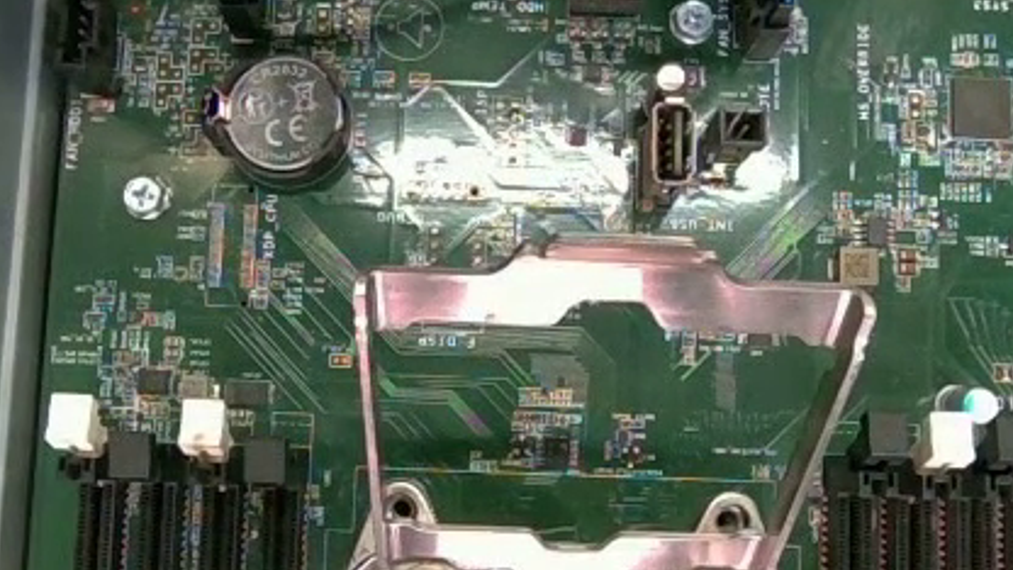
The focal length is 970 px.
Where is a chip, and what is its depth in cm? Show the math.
Position in the image: (982, 98)
Edge pixels: (950, 109), (1011, 109)
Apparent size = 1011 - 950 = 61 px
True size ~ 1.1 cm
Distance = focal length * true size / apparent size = 970 * 1.1 / 61 = 17.5 cm
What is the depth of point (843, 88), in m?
0.171
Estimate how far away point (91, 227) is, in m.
0.167
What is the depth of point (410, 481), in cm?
16.3
